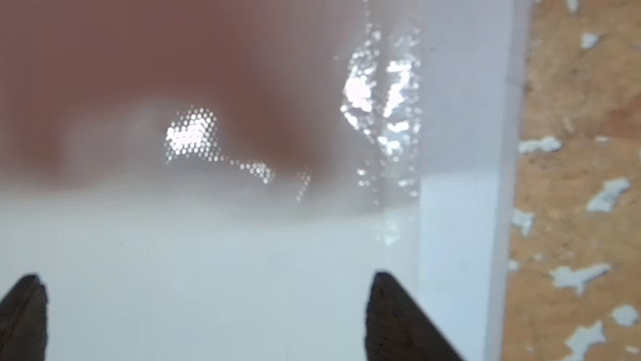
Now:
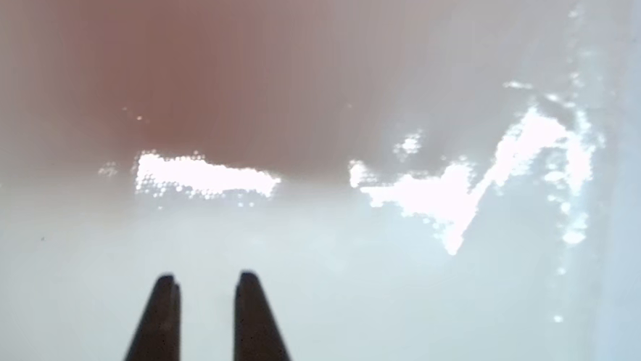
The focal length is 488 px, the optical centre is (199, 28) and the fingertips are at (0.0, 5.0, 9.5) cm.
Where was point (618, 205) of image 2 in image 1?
[429, 202]
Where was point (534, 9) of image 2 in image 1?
[336, 23]
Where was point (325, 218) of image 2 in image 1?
[162, 231]
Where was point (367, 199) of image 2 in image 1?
[200, 210]
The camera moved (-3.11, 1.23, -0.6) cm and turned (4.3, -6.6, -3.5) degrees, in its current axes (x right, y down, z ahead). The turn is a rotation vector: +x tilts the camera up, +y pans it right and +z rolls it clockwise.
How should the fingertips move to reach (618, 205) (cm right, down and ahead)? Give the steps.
In image 1: (429, 202)
Lens distortion: small
Corrected for the turn = (429, 202) rotated by (-4.3, 6.6, 3.5) degrees = (497, 275)
Parallax in x = 497 - 618 = -121 px
Pixels from centre = 497 - 199 = 298 px
Depth = (focal length * move right - pixels from centre * move ahead) / parallax = (488 * (-3.11) - 298 * (-0.6)) / (-121) = (-1517.68 - (-178.8)) / (-121) = -1338.88 / (-121) = 11.1 cm
Right of the camera ~ 9.6 cm
Down from the camera ~ 3.8 cm
Offset = (right, down, depth) - fingertips = (9.6, 3.8, 11.1) - (0.0, 5.0, 9.5) = (9.6, -1.2, 1.6) cm
Between the fingers? no
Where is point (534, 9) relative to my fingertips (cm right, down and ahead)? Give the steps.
In image 1: (336, 23)
Lens distortion: small
Corrected for the turn = (336, 23) rotated by (-4.3, 6.6, 3.5) degrees = (398, 71)
Parallax in x = 398 - 534 = -136 px
Pixels from centre = 398 - 199 = 199 px
Depth = (focal length * move right - pixels from centre * move ahead) / parallax = (488 * (-3.11) - 199 * (-0.6)) / (-136) = (-1517.68 - (-119.4)) / (-136) = -1398.28 / (-136) = 10.3 cm
Right of the camera = (x - centre x) * depth / focal length = (534 - 199) * 10.3 / 488 = 7.1 cm
Down from the camera = (y - centre y) * depth / focal length = (9 - 28) * 10.3 / 488 = -0.4 cm
Offset = (right, down, depth) - fingertips = (7.1, -0.4, 10.3) - (0.0, 5.0, 9.5) = (7.1, -5.4, 0.8) cm
Between the fingers? no
